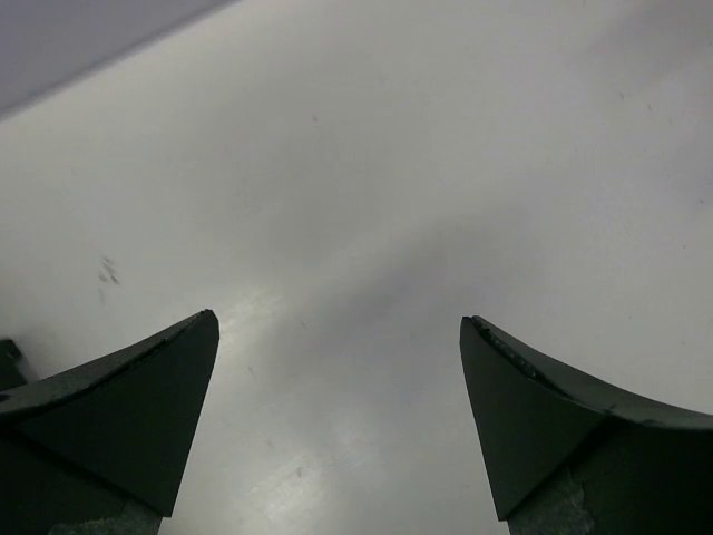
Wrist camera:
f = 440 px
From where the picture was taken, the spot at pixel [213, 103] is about 16.2 inches away.
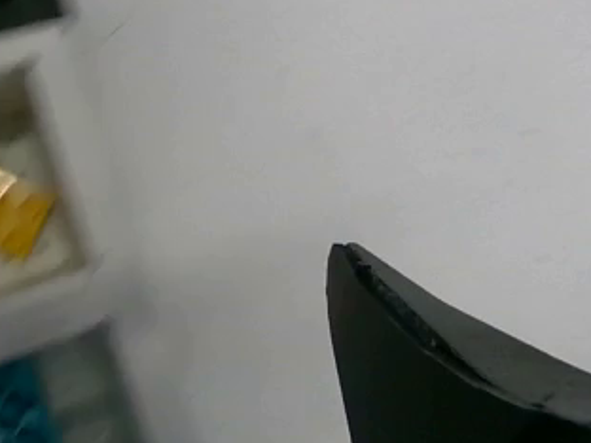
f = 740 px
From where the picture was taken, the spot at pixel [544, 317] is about 18.6 inches away.
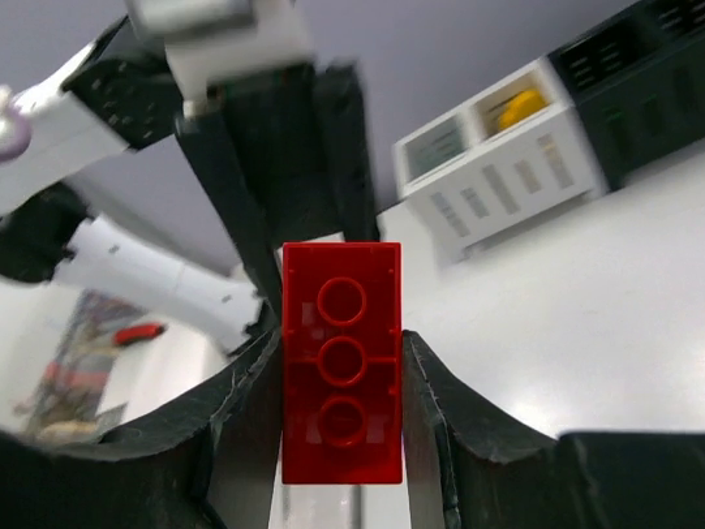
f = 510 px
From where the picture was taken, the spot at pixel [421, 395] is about 3.8 inches away.
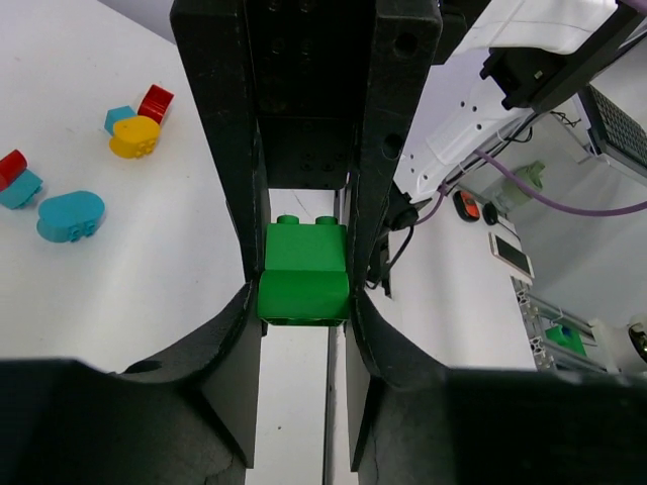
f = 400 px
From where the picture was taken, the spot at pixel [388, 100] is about 5.2 inches away.
